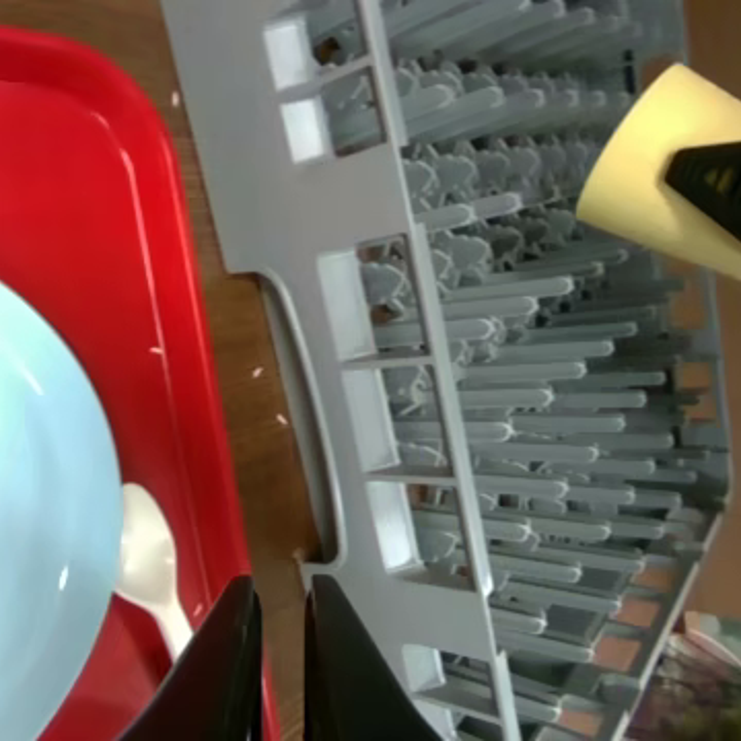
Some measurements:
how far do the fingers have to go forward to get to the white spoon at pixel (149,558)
134 millimeters

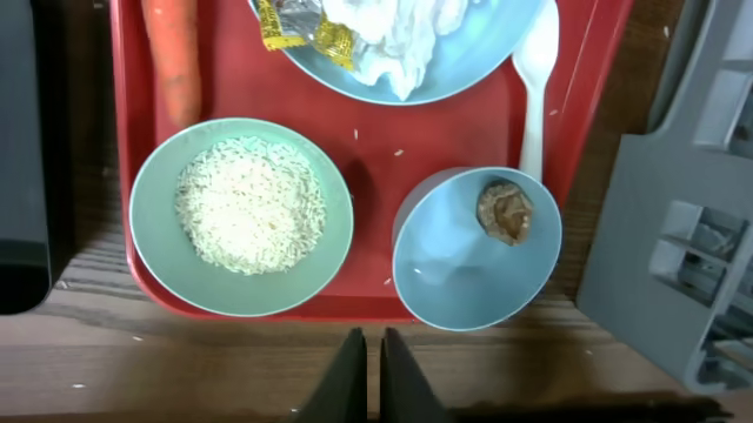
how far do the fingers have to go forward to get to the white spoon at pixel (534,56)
197 millimeters

